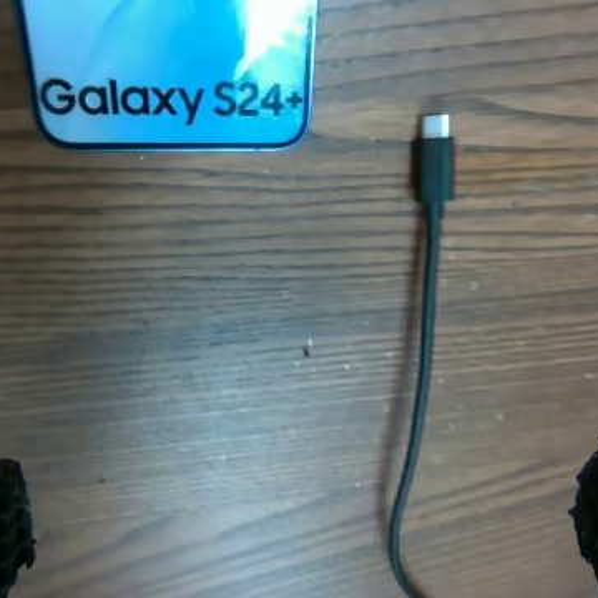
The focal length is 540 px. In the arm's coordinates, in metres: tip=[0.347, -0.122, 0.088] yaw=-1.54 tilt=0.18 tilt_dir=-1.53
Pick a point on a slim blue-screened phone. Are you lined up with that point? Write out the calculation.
Slim blue-screened phone: at (165, 73)
Going straight down, the gripper lands at: (235, 275)
Gap right in the image ≈ -0.017 m
Gap up in the image ≈ 0.063 m
Image right, in the arm's axes = (cos(yaw), sin(yaw)) = (cos(-1.54), sin(-1.54)) = (0.031, -1.000)
Image up, in the arm's axes = (-sin(yaw), cos(yaw)) = (1.000, 0.031)
Move = gap right × image right + gap up × image up = -0.017 × (0.031, -1.000) + 0.063 × (1.000, 0.031) = (0.062, 0.019) m
Goal = tip + move = (0.347, -0.122) + (0.062, 0.019) = (0.409, -0.103) m
Distance to move = √(0.062² + 0.019²) = 0.065 m
Lined up (within 0.02 m)? 0.065 ≥ 0.02, so no
